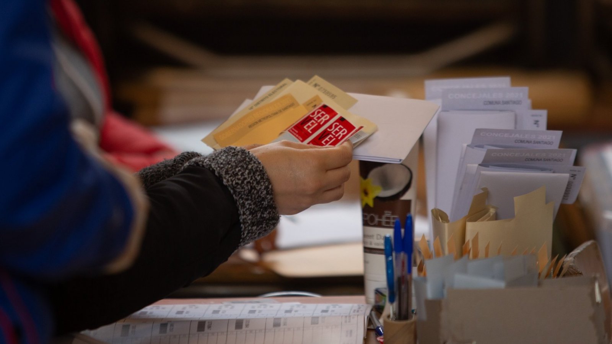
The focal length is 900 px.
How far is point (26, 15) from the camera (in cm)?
76.1
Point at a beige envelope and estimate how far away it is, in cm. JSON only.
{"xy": [519, 226], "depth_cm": 104.4}
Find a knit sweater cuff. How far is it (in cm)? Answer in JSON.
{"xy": [244, 189], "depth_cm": 99.9}
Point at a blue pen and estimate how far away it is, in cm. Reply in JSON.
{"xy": [409, 261], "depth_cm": 96.6}
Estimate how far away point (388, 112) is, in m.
1.189
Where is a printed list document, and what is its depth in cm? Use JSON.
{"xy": [240, 324], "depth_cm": 109.4}
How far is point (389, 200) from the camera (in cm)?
118.7
